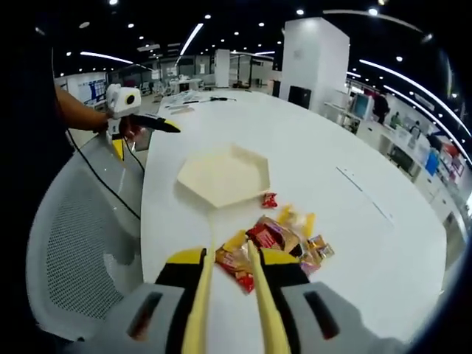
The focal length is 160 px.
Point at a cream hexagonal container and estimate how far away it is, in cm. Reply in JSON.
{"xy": [225, 176], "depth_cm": 36.8}
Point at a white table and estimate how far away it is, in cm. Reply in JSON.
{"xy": [354, 147], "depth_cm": 60.3}
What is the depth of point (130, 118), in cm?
29.8
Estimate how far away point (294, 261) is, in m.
0.08
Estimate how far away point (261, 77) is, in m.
5.35
